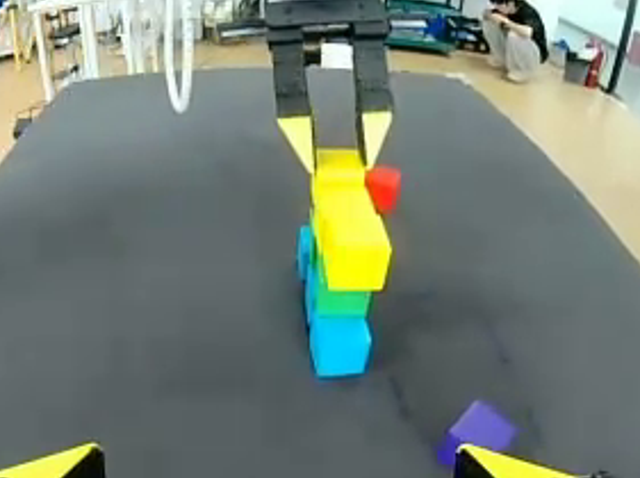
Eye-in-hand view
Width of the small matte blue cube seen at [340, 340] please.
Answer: 3.5 centimeters
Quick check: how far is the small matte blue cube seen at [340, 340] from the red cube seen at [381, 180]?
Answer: 19.1 centimeters
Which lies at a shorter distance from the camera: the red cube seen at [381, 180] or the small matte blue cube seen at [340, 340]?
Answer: the small matte blue cube
